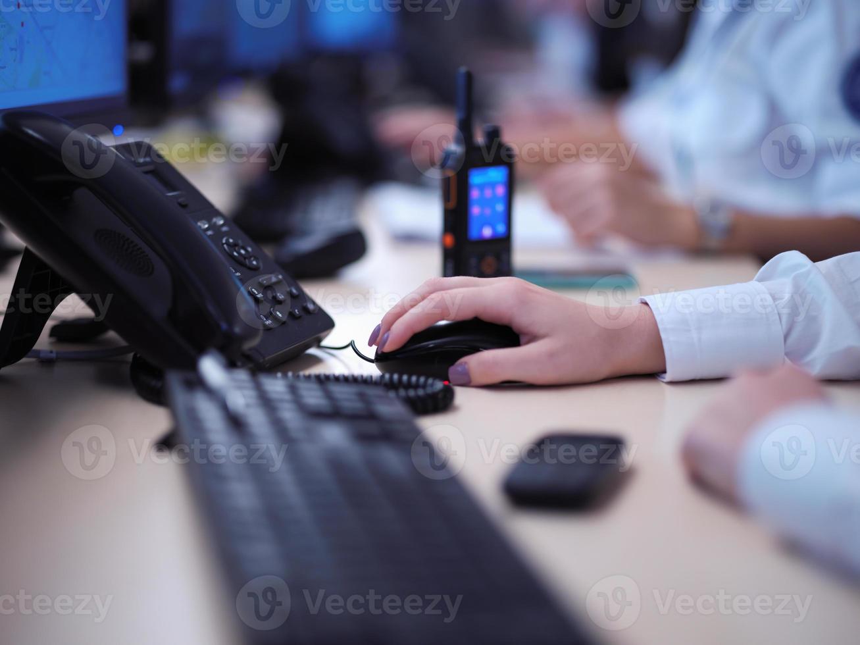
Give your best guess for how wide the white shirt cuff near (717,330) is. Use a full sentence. The estimated width of the white shirt cuff near (717,330) is 7.6 cm.
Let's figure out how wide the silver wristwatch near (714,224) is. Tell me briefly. The silver wristwatch near (714,224) measures 2.9 cm across.
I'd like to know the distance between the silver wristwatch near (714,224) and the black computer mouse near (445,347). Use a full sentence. The estimated distance from the black computer mouse near (445,347) to the silver wristwatch near (714,224) is 44.5 cm.
